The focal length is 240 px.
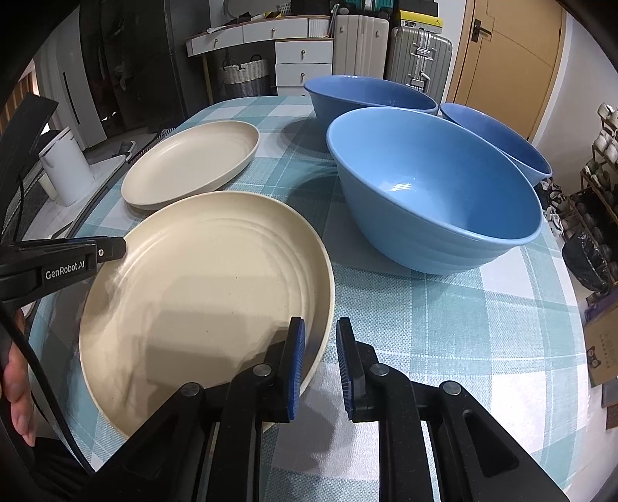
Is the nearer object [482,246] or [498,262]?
[482,246]

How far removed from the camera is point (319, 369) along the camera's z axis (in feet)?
0.460

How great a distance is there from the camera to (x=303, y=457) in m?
0.109

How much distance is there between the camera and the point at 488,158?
162mm

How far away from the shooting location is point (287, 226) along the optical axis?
171mm

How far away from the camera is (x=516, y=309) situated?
0.163m

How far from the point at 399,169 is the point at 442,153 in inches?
1.92

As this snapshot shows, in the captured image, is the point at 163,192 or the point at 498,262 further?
the point at 163,192

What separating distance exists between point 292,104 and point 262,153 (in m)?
0.211

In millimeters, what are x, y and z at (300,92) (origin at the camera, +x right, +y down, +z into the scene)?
(-120, -1068, 1161)

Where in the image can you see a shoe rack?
(595,201)

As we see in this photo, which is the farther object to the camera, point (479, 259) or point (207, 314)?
point (207, 314)

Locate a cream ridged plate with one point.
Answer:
(201,290)

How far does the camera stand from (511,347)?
14.4 centimetres

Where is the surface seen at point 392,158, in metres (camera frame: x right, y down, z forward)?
(0.069, -0.104, 0.202)

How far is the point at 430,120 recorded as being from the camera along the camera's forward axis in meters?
0.177

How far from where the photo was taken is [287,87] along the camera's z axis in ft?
3.730

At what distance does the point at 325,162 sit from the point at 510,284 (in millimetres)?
246

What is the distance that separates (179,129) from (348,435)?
53.7 centimetres
